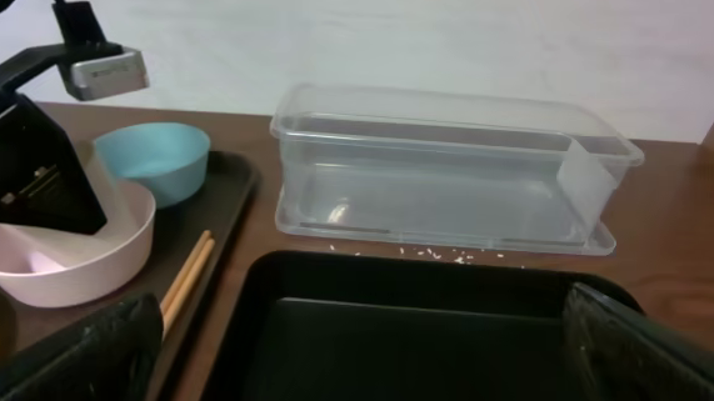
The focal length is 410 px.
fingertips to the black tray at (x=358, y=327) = 3 mm right, 151 mm down, 149 mm forward.
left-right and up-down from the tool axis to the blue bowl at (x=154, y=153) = 223 mm left, 94 mm down.
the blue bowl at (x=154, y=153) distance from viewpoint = 450 mm.
